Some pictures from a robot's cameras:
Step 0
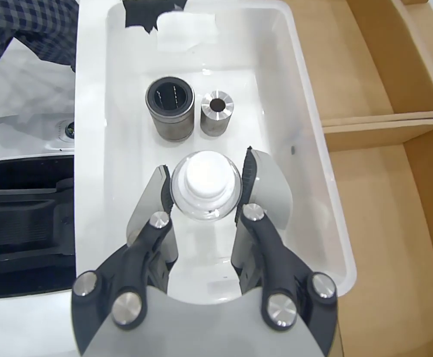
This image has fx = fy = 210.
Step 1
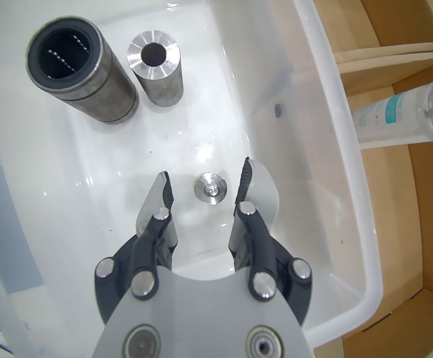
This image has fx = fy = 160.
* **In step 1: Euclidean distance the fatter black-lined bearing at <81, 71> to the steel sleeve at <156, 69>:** 4.6 cm
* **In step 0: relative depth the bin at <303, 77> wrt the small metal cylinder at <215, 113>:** -3.7 cm
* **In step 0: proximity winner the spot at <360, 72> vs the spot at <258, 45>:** the spot at <258, 45>
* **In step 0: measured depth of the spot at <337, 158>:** 28.4 cm
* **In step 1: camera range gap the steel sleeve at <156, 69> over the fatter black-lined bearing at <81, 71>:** 2.2 cm
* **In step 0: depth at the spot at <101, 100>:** 27.7 cm
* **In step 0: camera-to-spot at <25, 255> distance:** 49.3 cm
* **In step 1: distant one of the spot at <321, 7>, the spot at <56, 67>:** the spot at <321, 7>
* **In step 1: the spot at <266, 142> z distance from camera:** 14.7 cm
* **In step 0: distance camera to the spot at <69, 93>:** 86.7 cm
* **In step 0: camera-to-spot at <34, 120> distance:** 49.0 cm
